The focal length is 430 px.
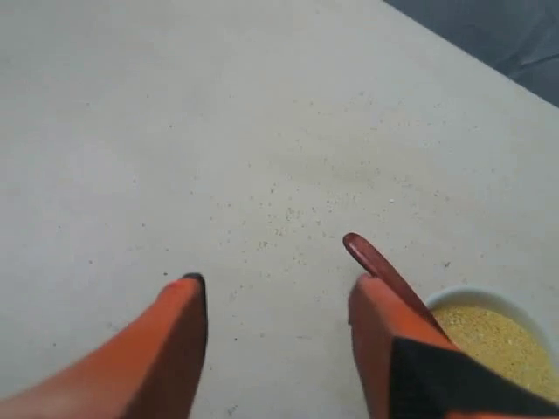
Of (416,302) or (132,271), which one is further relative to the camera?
(132,271)

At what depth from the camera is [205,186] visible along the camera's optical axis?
0.329 metres

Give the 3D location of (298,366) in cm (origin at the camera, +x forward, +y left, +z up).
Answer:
(29.4, -1.4, -12.0)

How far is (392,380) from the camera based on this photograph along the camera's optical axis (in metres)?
0.087

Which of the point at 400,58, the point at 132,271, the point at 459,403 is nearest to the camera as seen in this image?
the point at 459,403

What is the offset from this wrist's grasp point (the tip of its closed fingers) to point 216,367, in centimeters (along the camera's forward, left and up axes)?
(16.3, 4.2, -8.4)

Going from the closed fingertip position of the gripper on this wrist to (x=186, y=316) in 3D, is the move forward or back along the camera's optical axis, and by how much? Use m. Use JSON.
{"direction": "back", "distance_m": 0.024}

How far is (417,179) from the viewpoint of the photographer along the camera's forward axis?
37.9 cm

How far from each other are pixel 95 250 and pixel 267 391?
0.486 ft

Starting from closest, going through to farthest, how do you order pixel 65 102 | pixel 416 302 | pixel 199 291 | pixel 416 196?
pixel 199 291, pixel 416 302, pixel 65 102, pixel 416 196

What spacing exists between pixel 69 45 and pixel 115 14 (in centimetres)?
5.0

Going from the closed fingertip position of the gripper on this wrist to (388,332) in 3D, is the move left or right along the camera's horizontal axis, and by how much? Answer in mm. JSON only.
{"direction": "right", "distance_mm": 21}

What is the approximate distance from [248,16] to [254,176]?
0.540ft

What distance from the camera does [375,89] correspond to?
0.408 m

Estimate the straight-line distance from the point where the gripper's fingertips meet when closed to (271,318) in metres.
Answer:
0.192

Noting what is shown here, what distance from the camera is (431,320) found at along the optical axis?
0.870ft

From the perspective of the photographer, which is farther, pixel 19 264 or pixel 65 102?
pixel 65 102

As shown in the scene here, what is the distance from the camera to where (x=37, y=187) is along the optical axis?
29.9 centimetres

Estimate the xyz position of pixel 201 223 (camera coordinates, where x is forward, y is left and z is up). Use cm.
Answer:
(31.7, 5.7, -2.4)

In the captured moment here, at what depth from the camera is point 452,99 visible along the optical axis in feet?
1.397

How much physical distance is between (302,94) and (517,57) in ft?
1.181

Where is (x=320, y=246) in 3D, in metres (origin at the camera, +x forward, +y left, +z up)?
(0.332, -0.033, -0.044)

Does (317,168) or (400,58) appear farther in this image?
(400,58)

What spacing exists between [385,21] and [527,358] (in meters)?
0.331

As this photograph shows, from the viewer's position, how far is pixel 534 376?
28.1cm

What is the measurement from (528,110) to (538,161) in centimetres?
5.9

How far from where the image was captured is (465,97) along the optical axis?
43.1cm
